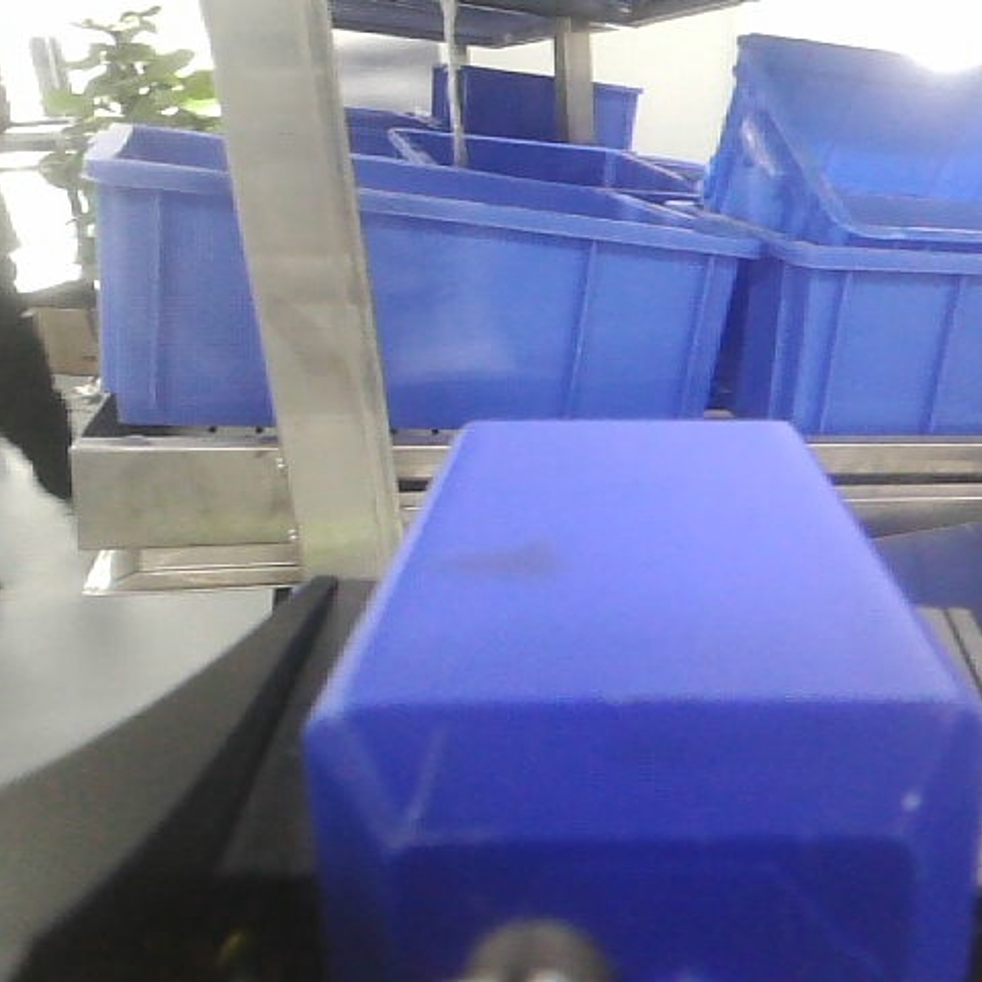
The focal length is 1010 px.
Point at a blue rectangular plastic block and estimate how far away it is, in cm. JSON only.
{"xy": [651, 698], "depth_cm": 6.9}
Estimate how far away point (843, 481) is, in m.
0.77
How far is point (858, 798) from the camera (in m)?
0.07
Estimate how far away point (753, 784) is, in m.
0.07
